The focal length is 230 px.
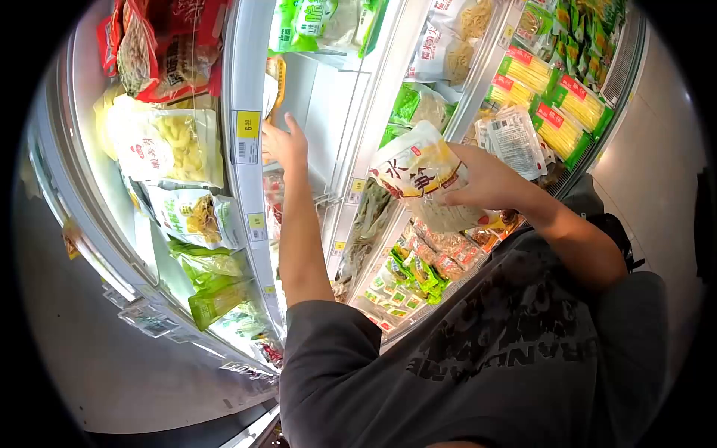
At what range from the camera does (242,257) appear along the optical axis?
439 mm

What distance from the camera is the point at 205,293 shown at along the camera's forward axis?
16.25 inches

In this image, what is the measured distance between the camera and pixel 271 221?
579 mm

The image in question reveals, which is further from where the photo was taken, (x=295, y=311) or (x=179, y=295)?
(x=179, y=295)

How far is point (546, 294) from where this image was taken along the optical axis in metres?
0.209

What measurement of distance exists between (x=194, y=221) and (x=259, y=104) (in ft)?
0.821

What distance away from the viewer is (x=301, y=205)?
1.382ft

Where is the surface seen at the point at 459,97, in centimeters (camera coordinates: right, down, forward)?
(27.0, -35.4, 52.6)

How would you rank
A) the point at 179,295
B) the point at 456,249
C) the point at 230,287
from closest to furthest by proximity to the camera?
1. the point at 230,287
2. the point at 179,295
3. the point at 456,249

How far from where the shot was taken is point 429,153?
29.4 centimetres

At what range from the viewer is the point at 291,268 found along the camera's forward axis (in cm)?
37.6

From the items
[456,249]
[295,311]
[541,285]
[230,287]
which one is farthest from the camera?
[456,249]

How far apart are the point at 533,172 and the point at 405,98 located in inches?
17.38

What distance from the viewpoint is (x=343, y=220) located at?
61.9 centimetres

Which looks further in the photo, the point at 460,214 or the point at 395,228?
the point at 395,228

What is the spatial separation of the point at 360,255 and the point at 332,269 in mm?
128

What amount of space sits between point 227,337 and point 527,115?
4.571 feet

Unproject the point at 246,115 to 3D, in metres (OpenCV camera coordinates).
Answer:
(-0.137, -0.129, 0.222)

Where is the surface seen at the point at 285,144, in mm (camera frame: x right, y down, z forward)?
(-159, -165, 429)

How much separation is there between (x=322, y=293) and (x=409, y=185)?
230mm

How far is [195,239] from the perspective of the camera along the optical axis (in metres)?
0.378

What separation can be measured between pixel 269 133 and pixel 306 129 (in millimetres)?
135
